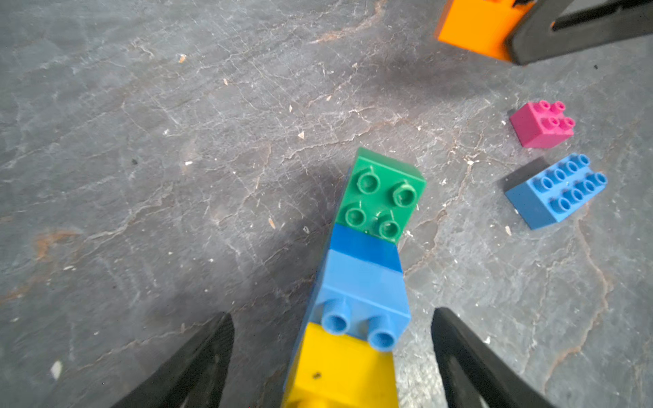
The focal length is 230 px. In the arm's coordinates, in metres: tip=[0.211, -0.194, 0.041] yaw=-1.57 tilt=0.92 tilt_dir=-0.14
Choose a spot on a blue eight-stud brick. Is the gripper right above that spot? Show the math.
Blue eight-stud brick: pixel (557, 191)
Where the gripper would land: (329, 327)
Gap right in the image ~ 0.166 m
Gap up in the image ~ 0.078 m
Image right, in the arm's axes = (cos(yaw), sin(yaw)) = (cos(-1.57), sin(-1.57)) = (0.001, -1.000)
Image up, in the arm's axes = (-sin(yaw), cos(yaw)) = (1.000, 0.001)
Move = gap right * image right + gap up * image up = 0.166 * (0.001, -1.000) + 0.078 * (1.000, 0.001) = (0.078, -0.166) m
Target = tip + move = (0.211, -0.194) + (0.078, -0.166) = (0.289, -0.360) m
Distance to move = sqrt(0.078**2 + (-0.166)**2) = 0.183 m
Lined up (within 0.02 m)? 0.183 >= 0.02, so no
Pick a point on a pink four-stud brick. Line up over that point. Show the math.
Pink four-stud brick: pixel (542, 123)
Where the gripper would land: (329, 327)
Gap right in the image ~ 0.180 m
Gap up in the image ~ 0.136 m
Image right, in the arm's axes = (cos(yaw), sin(yaw)) = (cos(-1.57), sin(-1.57)) = (0.001, -1.000)
Image up, in the arm's axes = (-sin(yaw), cos(yaw)) = (1.000, 0.001)
Move = gap right * image right + gap up * image up = 0.180 * (0.001, -1.000) + 0.136 * (1.000, 0.001) = (0.136, -0.180) m
Target = tip + move = (0.211, -0.194) + (0.136, -0.180) = (0.347, -0.374) m
Distance to move = sqrt(0.136**2 + (-0.180)**2) = 0.226 m
Already lined up (within 0.02 m)? 0.226 >= 0.02, so no
